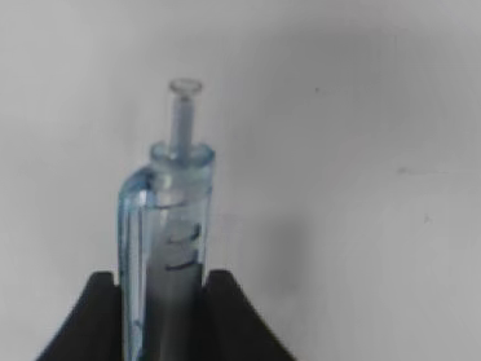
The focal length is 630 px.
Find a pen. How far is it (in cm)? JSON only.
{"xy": [164, 199], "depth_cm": 10.5}
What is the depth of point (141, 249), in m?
0.11
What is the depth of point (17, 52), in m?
0.13
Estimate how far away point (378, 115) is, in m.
0.13
